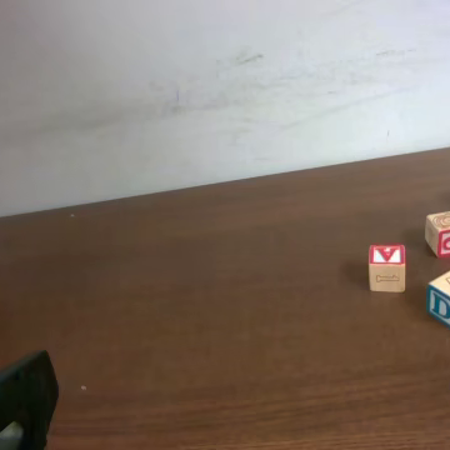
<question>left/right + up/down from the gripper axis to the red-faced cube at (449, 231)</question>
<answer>Right: 17.9 cm; down: 9.8 cm</answer>
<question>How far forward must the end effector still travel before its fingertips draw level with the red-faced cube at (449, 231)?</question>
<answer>26.3 cm</answer>
